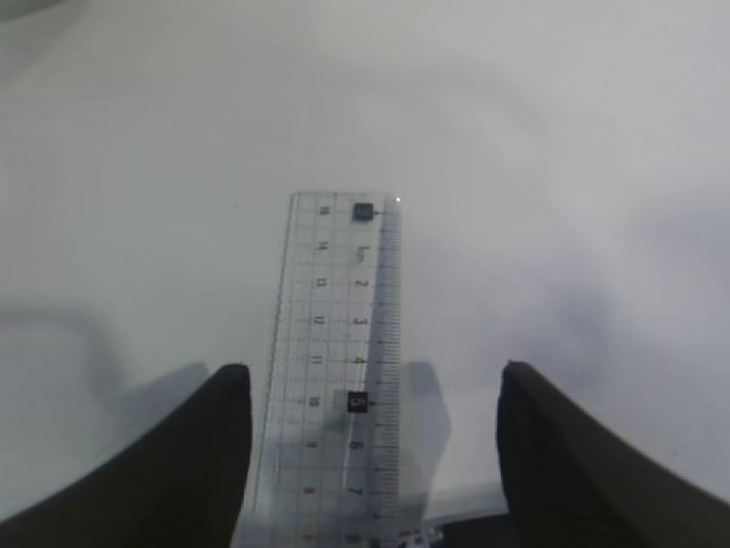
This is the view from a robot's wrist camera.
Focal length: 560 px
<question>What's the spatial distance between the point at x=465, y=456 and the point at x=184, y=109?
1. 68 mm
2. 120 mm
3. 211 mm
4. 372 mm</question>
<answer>2.</answer>
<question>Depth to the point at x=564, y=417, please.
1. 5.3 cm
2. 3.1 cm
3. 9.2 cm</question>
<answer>3.</answer>
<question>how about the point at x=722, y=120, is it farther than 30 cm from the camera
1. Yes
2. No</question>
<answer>2.</answer>
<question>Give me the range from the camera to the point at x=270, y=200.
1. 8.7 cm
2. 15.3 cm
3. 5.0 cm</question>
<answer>2.</answer>
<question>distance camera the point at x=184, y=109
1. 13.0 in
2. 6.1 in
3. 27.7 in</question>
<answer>2.</answer>
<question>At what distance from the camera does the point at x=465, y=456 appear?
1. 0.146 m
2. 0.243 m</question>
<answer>1.</answer>
